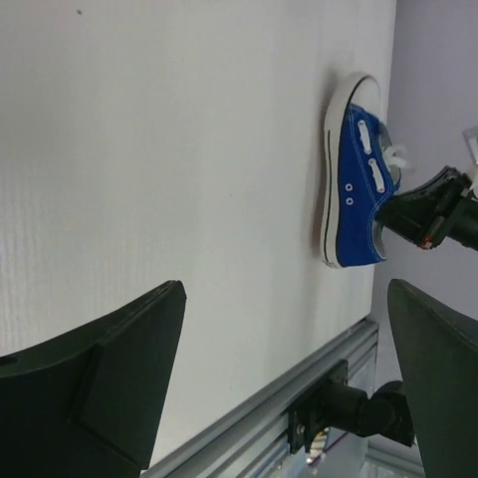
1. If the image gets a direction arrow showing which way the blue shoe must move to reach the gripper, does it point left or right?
left
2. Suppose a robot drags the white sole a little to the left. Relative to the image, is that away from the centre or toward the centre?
toward the centre
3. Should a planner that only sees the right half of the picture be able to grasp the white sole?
yes
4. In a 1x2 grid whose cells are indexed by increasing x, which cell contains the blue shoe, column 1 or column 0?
column 1
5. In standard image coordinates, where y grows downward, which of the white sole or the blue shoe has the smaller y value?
the white sole
